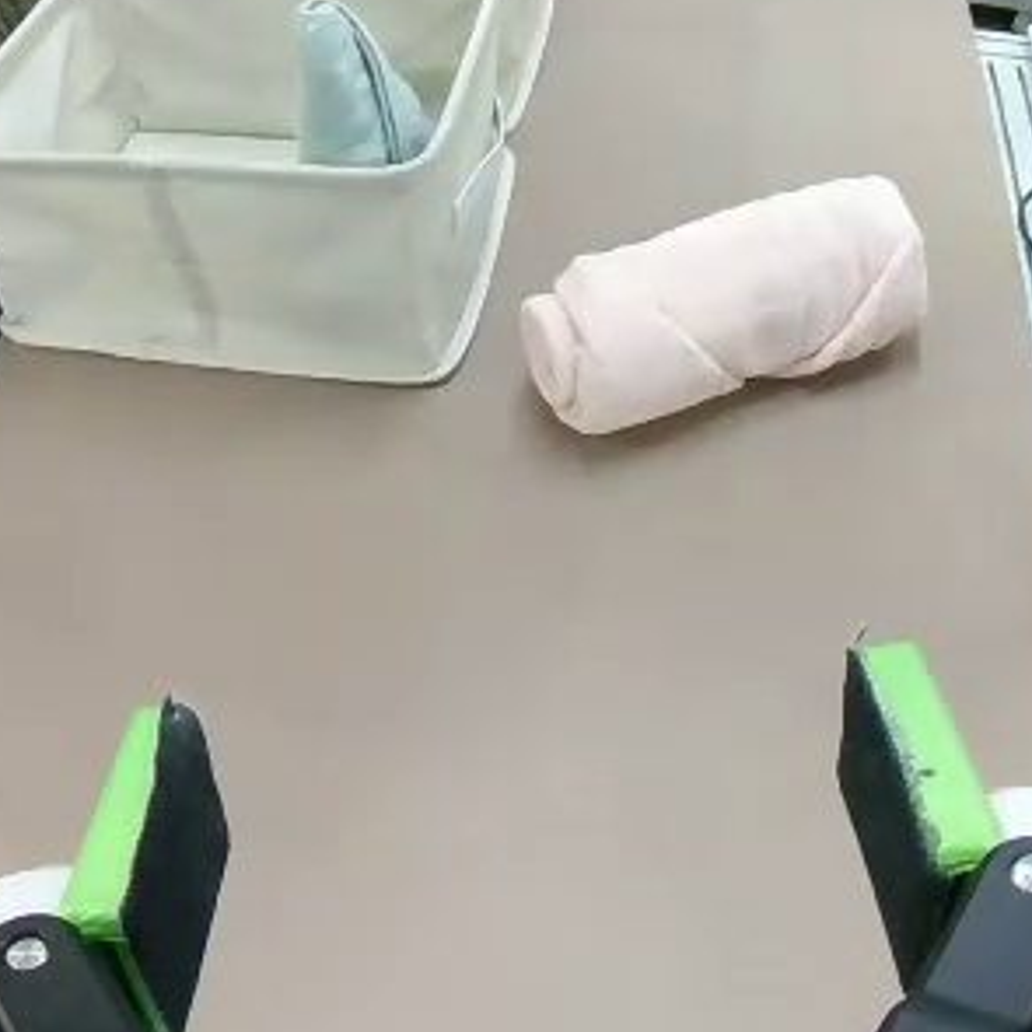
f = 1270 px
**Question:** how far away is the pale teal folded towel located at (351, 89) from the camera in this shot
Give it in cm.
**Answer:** ~58.5 centimetres

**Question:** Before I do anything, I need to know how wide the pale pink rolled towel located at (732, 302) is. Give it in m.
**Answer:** ~0.084 metres

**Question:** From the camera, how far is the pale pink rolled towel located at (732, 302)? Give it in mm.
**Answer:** ~603 millimetres

